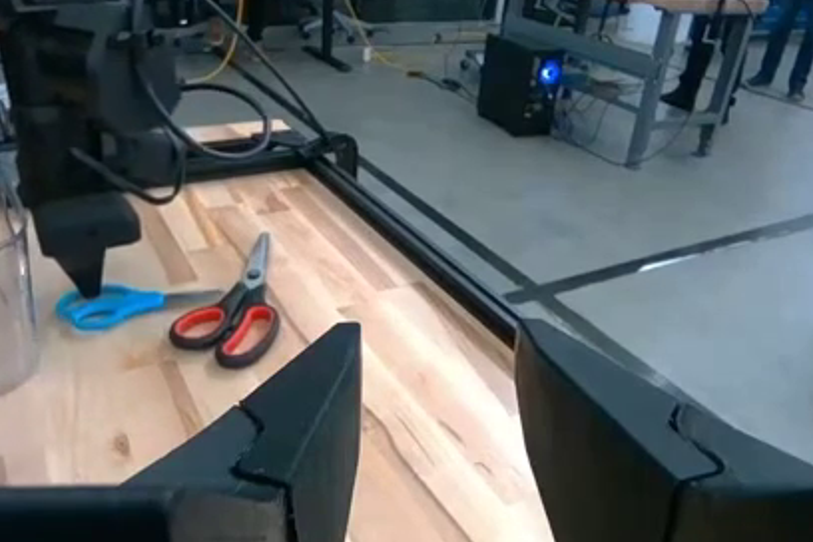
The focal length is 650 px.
Input: State the lateral offset of the blue-handled scissors @ 96,313 with respect to the gripper tips. (Unit: millimetres)
Output: Something like 234 mm left.
Input: State the lateral offset of the red-handled scissors @ 220,323 with respect to the gripper tips. (Unit: millimetres)
Output: Something like 137 mm left.
Input: In gripper-forward terms, how far away is the red-handled scissors @ 220,323 from the tips, in millimetres?
Output: About 333 mm.
Input: How far forward is the blue-handled scissors @ 96,313, measured from the fingertips along where the gripper points, in millimetres?
Output: Around 346 mm forward.
